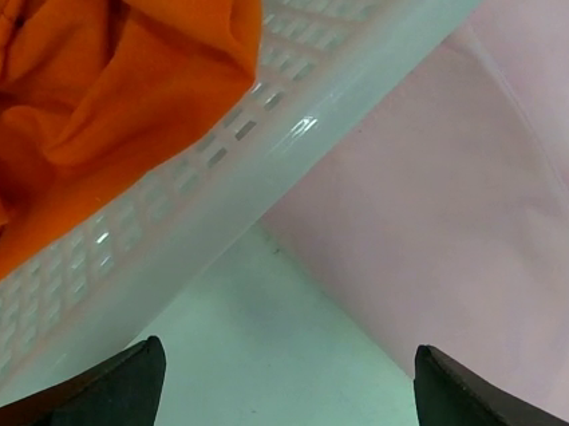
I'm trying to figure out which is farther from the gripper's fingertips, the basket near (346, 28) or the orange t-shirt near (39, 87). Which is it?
The orange t-shirt.
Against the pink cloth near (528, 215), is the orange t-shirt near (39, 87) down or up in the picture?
Up.
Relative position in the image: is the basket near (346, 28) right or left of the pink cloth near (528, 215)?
Left.
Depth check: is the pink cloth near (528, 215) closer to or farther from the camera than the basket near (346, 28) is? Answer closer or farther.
Farther.
